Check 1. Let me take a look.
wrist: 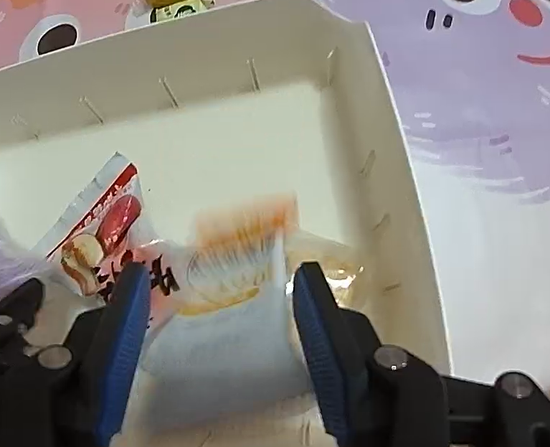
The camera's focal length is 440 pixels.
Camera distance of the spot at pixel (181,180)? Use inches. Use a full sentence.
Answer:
The distance between the camera and the spot at pixel (181,180) comes out to 11.3 inches.
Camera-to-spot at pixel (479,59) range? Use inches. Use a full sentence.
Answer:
Measured from the camera, the spot at pixel (479,59) is 11.4 inches away.
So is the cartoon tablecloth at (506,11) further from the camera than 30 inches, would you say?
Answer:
no
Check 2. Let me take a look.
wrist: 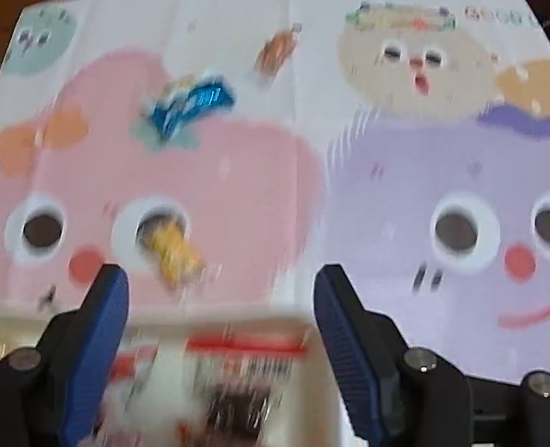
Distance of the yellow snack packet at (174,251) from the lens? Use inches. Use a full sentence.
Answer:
The distance between the camera and the yellow snack packet at (174,251) comes out to 12.8 inches.
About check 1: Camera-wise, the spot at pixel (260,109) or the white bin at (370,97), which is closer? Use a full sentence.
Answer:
Depth-wise, of the spot at pixel (260,109) and the white bin at (370,97), the nearer is the white bin at (370,97).
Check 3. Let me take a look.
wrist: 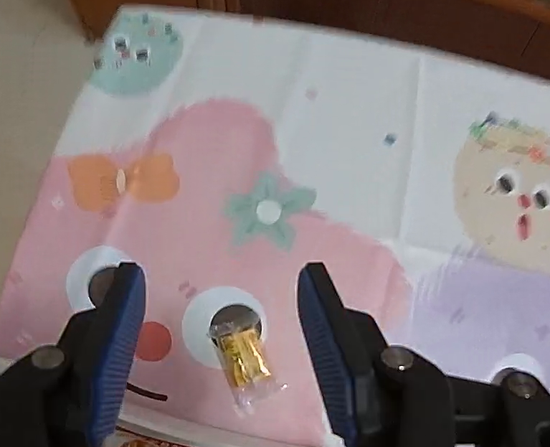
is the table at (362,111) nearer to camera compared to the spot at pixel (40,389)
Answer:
no
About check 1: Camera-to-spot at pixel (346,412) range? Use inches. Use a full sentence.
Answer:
The depth of the spot at pixel (346,412) is 3.0 inches.
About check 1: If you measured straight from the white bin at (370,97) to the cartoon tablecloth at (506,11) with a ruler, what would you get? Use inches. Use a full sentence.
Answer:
The distance separating the white bin at (370,97) and the cartoon tablecloth at (506,11) is roughly 7.6 inches.
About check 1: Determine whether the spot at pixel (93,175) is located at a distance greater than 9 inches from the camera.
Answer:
yes
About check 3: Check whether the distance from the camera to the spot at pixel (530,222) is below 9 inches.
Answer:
no
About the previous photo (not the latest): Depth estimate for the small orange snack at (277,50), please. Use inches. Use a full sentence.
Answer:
The depth of the small orange snack at (277,50) is 15.8 inches.
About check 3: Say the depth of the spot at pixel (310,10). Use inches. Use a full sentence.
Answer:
The camera is separated from the spot at pixel (310,10) by 44.0 inches.
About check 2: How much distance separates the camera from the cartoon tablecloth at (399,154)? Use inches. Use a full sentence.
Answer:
From the look of it, the cartoon tablecloth at (399,154) is 14.6 inches from the camera.
